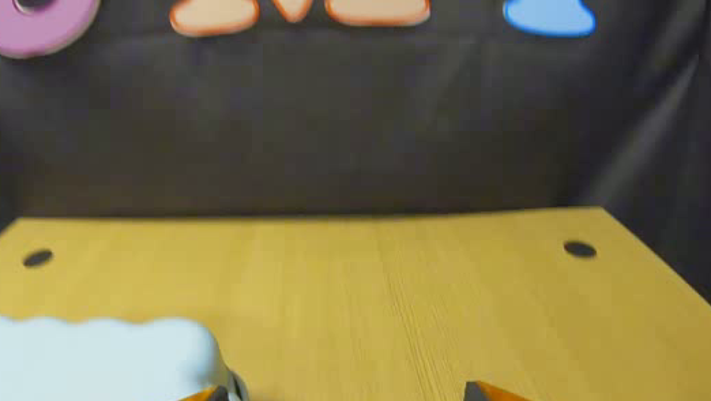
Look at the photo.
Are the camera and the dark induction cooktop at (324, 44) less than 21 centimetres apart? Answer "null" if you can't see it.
null

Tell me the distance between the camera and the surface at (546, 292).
49.8 centimetres

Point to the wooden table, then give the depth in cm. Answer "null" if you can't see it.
(405, 317), 46.4 centimetres

